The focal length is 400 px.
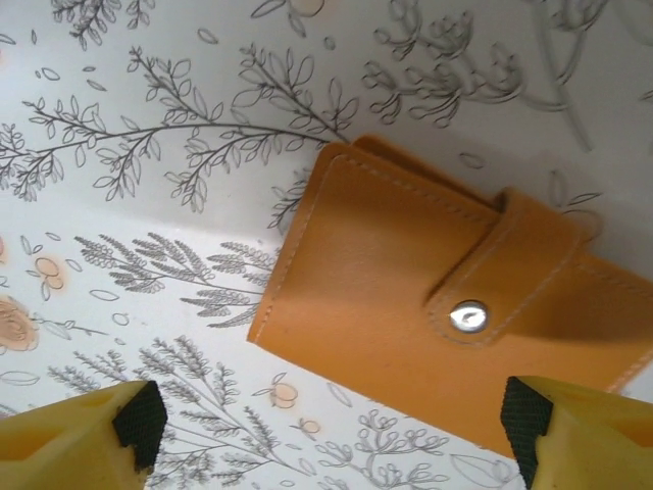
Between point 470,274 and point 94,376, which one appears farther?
point 94,376

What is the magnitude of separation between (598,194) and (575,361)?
0.158 feet

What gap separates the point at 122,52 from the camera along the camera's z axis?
108mm

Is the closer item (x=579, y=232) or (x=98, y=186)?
(x=579, y=232)

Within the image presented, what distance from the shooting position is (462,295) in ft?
0.349

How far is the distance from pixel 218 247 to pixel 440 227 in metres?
0.071

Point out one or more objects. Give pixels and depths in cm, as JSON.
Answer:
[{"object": "card holder", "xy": [408, 286], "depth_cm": 10.9}]

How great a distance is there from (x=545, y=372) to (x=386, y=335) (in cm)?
4.8

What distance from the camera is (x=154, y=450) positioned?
89 millimetres

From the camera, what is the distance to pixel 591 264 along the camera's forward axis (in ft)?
0.334

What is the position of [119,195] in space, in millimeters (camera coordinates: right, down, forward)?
(-68, -16, 128)

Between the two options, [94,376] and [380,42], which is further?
[94,376]

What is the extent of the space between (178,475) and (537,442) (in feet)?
0.574

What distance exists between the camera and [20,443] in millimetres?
69

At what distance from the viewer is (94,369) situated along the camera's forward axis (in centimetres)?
16.7

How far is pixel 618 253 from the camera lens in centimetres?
11.2

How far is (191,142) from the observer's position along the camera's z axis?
0.117m

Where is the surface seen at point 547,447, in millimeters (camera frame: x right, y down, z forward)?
(42, 39, 77)
